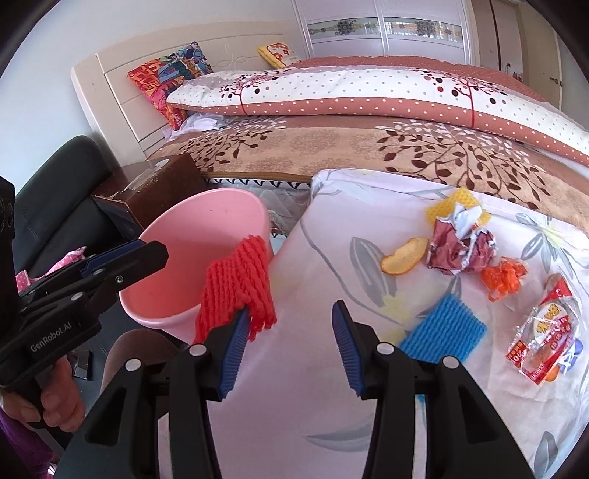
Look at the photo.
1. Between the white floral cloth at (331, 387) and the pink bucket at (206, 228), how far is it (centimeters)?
roughly 31.0 cm
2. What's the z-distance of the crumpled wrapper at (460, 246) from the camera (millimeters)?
roughly 175 mm
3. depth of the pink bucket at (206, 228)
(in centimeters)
roughly 36.3 cm
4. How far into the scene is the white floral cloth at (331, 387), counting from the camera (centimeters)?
roughly 15.2 cm
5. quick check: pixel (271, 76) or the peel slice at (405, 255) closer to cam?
the peel slice at (405, 255)
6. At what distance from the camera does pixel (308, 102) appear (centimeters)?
roughly 48.3 cm
